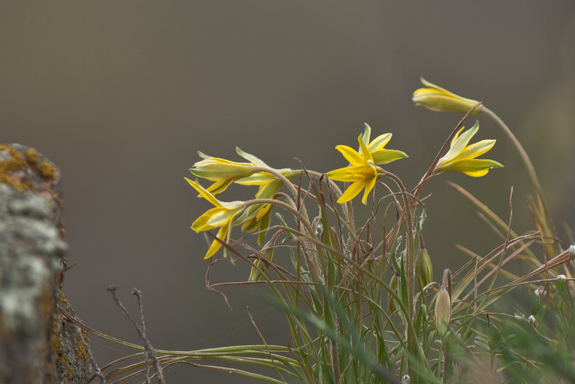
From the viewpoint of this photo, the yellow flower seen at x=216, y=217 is 25.9 centimeters away.
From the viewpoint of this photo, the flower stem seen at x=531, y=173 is 31.8 centimeters away.
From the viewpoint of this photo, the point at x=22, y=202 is 19.1 centimeters away.
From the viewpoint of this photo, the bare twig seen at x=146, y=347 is 23.6 centimeters away.
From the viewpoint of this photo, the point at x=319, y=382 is 26.9 centimeters away.
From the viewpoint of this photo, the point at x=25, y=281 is 17.5 centimeters away.
